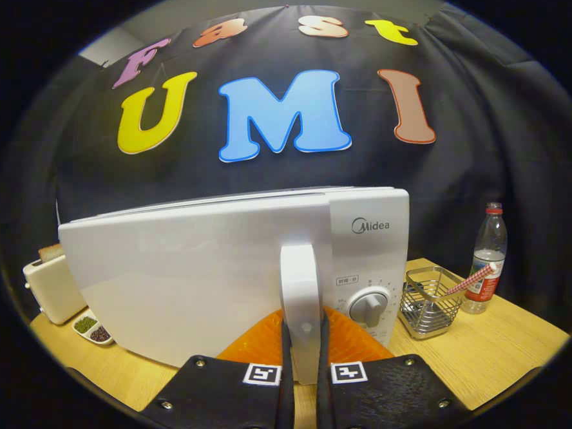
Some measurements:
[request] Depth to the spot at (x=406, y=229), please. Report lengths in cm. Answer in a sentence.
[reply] The camera is 13.9 cm from the spot at (x=406, y=229).
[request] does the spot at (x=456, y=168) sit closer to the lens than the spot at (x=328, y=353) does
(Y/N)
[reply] N.
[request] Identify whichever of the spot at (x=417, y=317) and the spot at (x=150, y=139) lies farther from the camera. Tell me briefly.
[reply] The spot at (x=150, y=139), I'd say.
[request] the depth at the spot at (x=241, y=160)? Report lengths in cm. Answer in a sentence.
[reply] The depth is 48.7 cm.
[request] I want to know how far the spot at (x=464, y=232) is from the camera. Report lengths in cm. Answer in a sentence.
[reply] It's roughly 44.5 cm from the lens.
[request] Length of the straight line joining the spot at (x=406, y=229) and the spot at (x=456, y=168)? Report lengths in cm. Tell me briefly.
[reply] Best guess: 50.9 cm.
